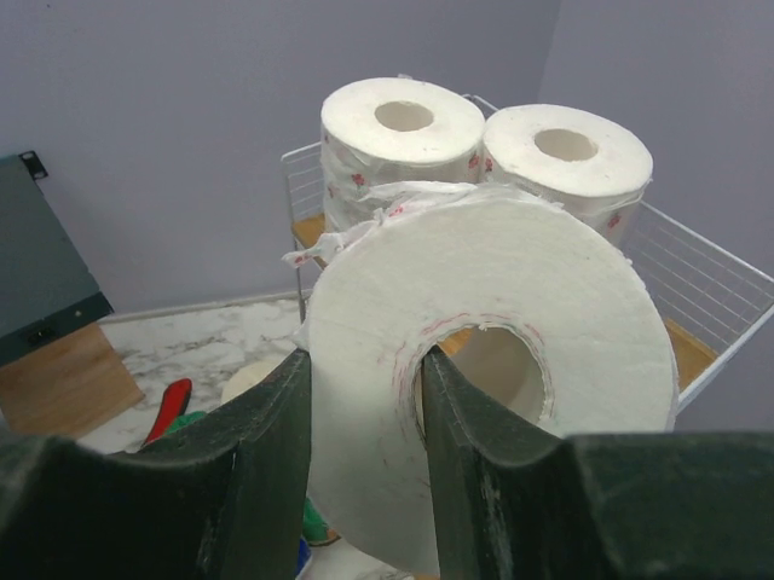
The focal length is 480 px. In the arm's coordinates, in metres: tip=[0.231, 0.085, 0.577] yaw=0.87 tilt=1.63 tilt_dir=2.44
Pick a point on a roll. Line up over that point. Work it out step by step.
Roll: pixel (391, 129)
Spot straight below the gripper: (370, 355)
Gap right in the image ≈ 0.008 m
Gap up in the image ≈ 0.197 m
Image right, in the arm's axes = (cos(yaw), sin(yaw)) = (cos(0.87), sin(0.87)) = (0.645, 0.764)
Image up, in the arm's axes = (-sin(yaw), cos(yaw)) = (-0.764, 0.645)
Move = gap right × image right + gap up × image up = 0.008 × (0.645, 0.764) + 0.197 × (-0.764, 0.645) = (-0.145, 0.133) m
Goal = tip + move = (0.231, 0.085) + (-0.145, 0.133) = (0.086, 0.218) m
Distance to move = √((-0.145)² + 0.133²) = 0.197 m
Lined up already (within 0.02 m)? 0.197 ≥ 0.02, so no
